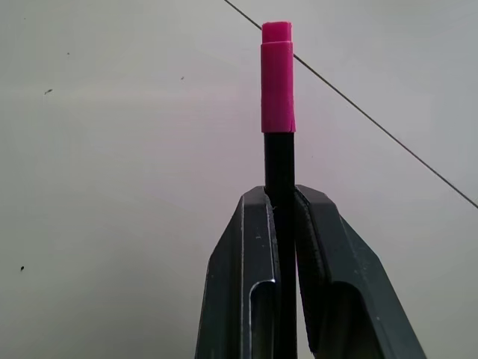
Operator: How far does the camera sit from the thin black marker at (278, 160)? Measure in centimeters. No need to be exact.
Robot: Approximately 9 centimeters.
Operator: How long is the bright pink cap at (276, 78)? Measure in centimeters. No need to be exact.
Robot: Approximately 3 centimeters.
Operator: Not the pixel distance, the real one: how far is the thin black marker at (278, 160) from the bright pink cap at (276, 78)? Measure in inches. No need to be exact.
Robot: Approximately 1 inch.
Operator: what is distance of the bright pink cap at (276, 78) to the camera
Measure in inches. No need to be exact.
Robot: Approximately 3 inches.
